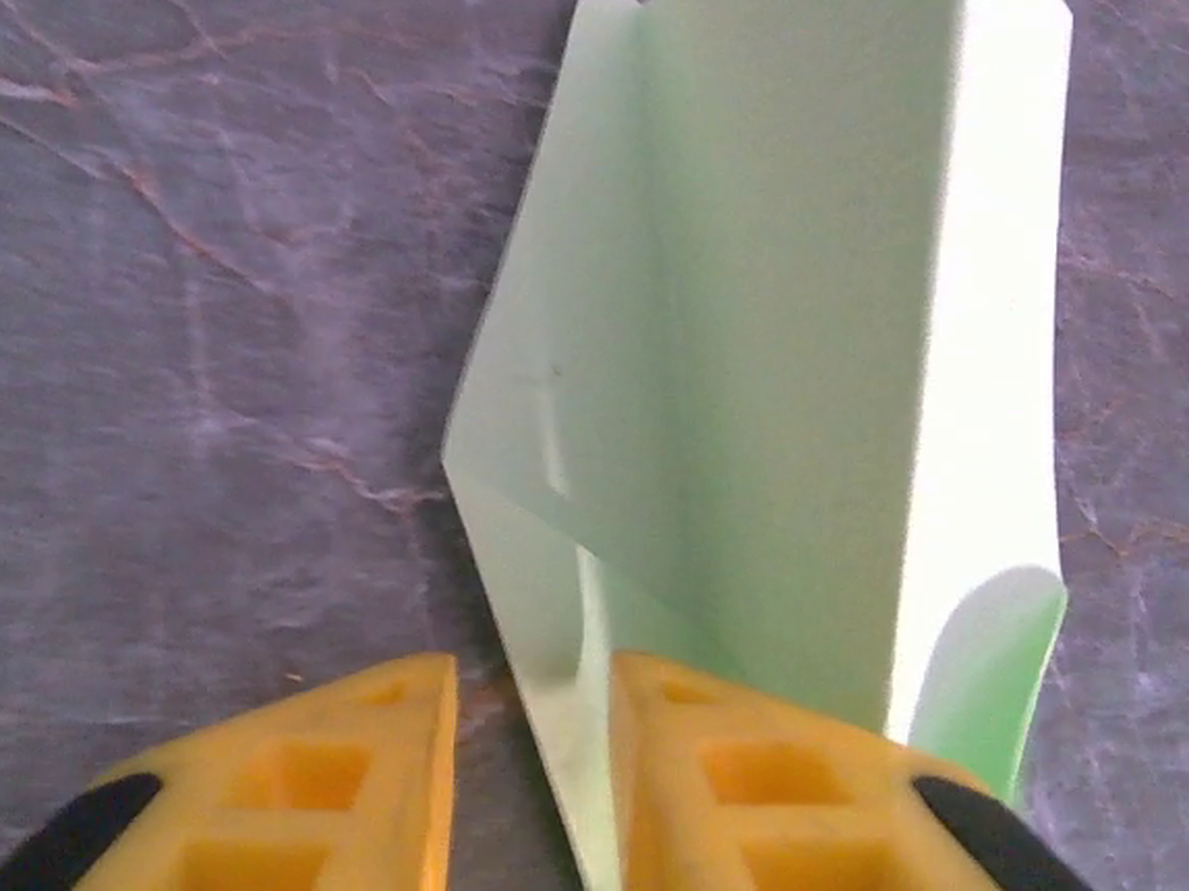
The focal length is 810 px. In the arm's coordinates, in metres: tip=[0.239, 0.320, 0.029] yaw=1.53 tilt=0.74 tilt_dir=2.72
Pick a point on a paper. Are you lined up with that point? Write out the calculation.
Paper: pixel (748, 444)
Spot straight below the gripper: (501, 676)
Error right in the image ≈ 0.030 m
Error up in the image ≈ 0.030 m
Image right, in the arm's axes = (cos(yaw), sin(yaw)) = (cos(1.53), sin(1.53)) = (0.041, 0.999)
Image up, in the arm's axes = (-sin(yaw), cos(yaw)) = (-0.999, 0.041)
Move = error right × image right + error up × image up = 0.030 × (0.041, 0.999) + 0.030 × (-0.999, 0.041) = (-0.029, 0.031) m
New position = tip + move = (0.239, 0.320) + (-0.029, 0.031) = (0.210, 0.351) m
Distance to move = √((-0.029)² + 0.031²) = 0.042 m
Lined up (within 0.02 m)? 0.042 ≥ 0.02, so no
